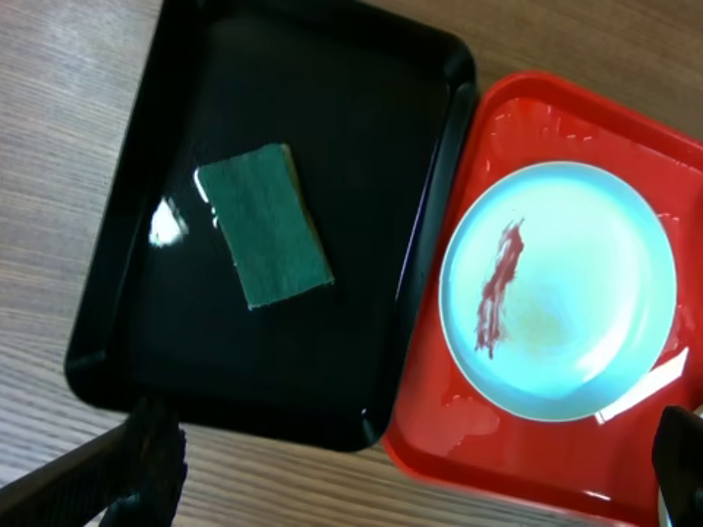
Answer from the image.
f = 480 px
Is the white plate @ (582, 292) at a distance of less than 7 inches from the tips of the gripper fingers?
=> No
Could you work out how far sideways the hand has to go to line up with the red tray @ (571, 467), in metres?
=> right 0.119
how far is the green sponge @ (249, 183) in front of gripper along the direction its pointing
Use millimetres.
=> 205
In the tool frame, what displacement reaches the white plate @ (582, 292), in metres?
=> right 0.125; down 0.105; forward 0.245
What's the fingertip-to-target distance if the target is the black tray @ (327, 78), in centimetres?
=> 28.3
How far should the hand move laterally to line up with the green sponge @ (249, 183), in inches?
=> left 4.0
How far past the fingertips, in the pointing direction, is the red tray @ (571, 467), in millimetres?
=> 190
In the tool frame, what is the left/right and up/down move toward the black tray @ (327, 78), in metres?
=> left 0.061; up 0.044
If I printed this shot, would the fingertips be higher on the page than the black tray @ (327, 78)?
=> No
